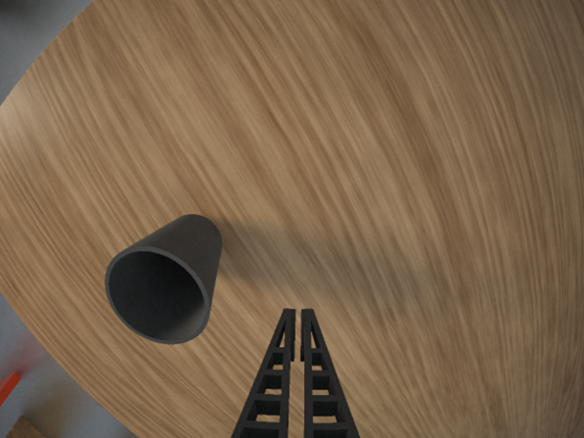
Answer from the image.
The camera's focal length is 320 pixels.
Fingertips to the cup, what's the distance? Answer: 12.9 cm
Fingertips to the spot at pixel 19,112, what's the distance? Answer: 31.4 cm
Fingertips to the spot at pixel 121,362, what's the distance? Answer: 28.4 cm
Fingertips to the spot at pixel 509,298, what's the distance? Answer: 27.0 cm
